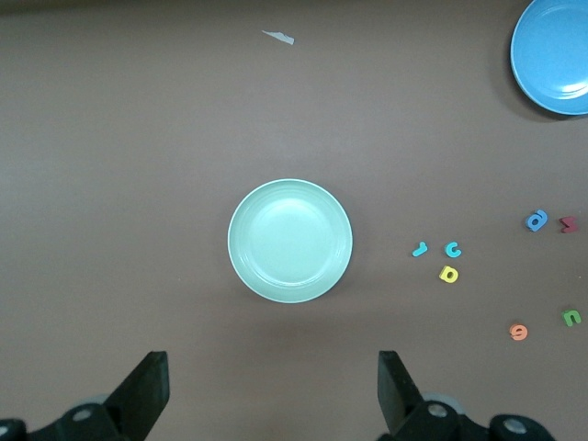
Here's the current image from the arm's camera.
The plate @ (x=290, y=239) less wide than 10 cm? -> Nope.
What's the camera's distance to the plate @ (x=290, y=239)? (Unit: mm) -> 582 mm.
